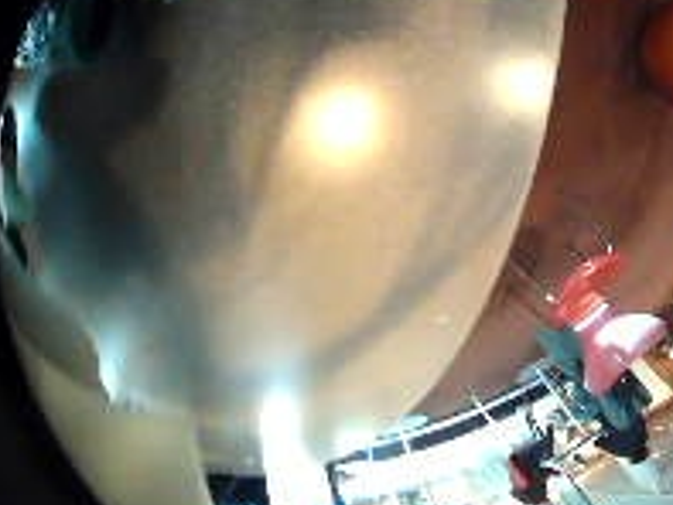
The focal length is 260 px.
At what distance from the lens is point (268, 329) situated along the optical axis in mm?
99

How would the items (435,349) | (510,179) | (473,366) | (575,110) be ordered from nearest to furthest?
(510,179) < (435,349) < (575,110) < (473,366)

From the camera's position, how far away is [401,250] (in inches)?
3.07

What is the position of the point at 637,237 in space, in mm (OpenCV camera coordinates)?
(2444, 18, 1146)

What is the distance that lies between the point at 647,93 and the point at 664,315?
263.37 inches

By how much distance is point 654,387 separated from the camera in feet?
7.97

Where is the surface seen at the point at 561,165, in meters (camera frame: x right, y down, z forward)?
(0.977, -0.371, 0.785)

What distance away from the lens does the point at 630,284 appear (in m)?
1.60

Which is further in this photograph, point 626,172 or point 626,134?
point 626,172

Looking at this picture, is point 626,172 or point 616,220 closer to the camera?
point 626,172

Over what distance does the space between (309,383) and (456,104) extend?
0.13m

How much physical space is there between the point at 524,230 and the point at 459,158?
1.29 metres

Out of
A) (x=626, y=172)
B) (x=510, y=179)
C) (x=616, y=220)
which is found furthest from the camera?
(x=616, y=220)

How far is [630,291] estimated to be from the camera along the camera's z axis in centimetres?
170.2

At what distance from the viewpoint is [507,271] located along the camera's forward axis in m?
1.18

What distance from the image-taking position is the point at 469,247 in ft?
0.26

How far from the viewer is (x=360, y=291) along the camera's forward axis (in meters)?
0.09

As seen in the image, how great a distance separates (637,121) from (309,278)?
173.2cm

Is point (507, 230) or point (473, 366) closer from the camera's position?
point (507, 230)

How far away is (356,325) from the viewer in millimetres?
100

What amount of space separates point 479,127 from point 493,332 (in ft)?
6.33

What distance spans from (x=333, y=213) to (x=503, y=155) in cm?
5.1

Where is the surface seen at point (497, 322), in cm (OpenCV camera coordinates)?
(101.7, 52.4, 149.1)
